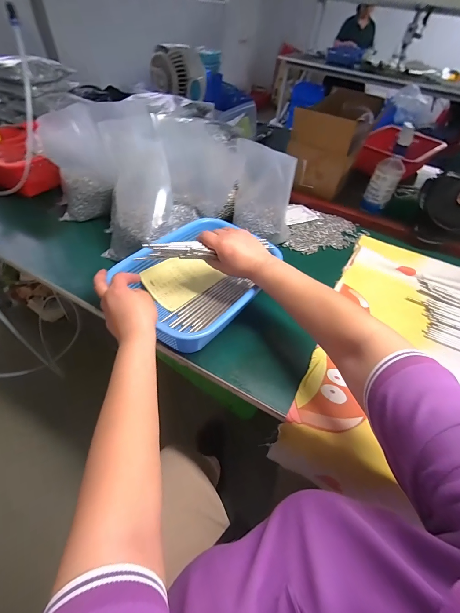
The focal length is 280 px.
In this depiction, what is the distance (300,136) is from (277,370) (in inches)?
25.27

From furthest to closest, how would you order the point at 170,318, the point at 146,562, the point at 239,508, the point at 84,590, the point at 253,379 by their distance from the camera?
1. the point at 239,508
2. the point at 170,318
3. the point at 253,379
4. the point at 146,562
5. the point at 84,590

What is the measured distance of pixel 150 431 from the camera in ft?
0.93

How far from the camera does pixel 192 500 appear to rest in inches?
20.15

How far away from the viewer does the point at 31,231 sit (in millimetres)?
710

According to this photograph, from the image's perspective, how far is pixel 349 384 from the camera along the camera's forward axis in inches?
12.88

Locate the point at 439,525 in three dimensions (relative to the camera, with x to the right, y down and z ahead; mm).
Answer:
(148, 155, 195)

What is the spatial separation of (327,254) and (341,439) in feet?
1.41

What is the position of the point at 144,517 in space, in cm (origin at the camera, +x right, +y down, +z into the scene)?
(-7.1, 17.5, 22.9)

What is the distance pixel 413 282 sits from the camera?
2.032ft

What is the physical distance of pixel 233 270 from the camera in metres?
0.45

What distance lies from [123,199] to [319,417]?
0.49 metres

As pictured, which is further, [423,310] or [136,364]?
[423,310]

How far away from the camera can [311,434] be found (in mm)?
385

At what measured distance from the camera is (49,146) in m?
0.57

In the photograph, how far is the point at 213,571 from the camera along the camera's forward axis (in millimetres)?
245

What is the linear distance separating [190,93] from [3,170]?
702 millimetres

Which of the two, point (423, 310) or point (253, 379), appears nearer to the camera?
point (253, 379)

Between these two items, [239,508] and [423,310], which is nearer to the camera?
[423,310]

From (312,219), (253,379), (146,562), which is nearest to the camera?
(146,562)

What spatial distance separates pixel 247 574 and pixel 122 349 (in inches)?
9.65

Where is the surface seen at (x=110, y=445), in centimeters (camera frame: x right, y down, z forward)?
(-11.0, 12.8, 25.4)

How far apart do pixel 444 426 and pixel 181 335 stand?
29.2cm
